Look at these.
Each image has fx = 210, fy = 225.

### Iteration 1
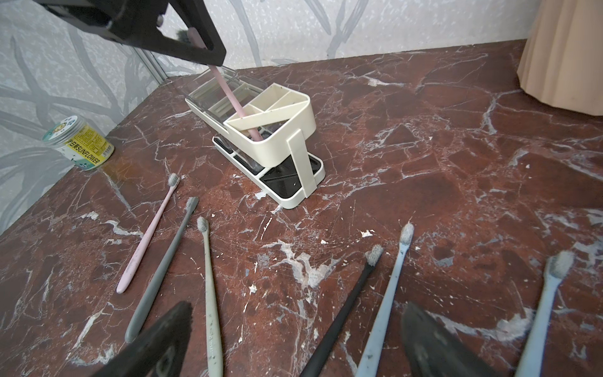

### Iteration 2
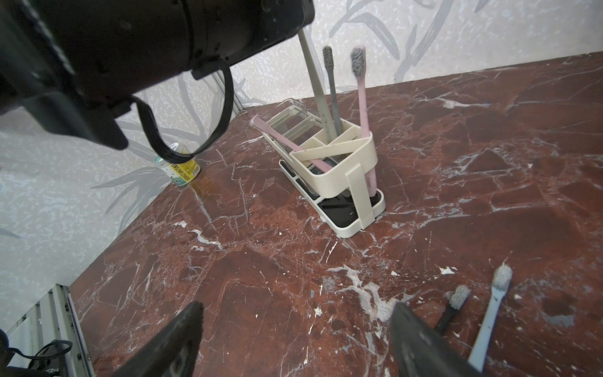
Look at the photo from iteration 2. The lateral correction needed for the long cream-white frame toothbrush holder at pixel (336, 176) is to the right.
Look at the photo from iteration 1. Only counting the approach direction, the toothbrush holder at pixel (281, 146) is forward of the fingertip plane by 15.4 cm.
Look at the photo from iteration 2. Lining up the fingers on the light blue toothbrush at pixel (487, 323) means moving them 16.4 cm to the right and 8.8 cm down.
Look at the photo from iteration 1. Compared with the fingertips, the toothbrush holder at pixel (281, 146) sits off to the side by 1.5 cm to the left.
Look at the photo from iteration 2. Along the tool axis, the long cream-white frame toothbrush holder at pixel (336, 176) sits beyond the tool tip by 14.3 cm.
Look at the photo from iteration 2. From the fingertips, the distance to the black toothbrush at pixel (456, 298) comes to 18.0 cm.
